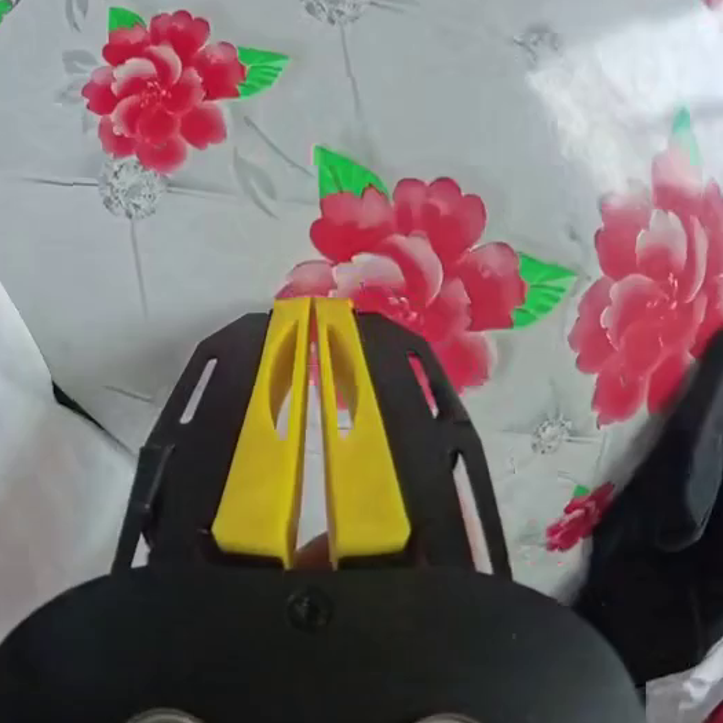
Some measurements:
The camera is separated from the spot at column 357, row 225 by 132 mm.
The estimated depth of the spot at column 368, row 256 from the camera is 139 mm.
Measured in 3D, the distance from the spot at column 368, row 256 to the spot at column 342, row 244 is 11 mm.
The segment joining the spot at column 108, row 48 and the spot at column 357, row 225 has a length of 117 mm.
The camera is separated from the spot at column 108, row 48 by 90 mm.
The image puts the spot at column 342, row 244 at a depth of 134 mm.
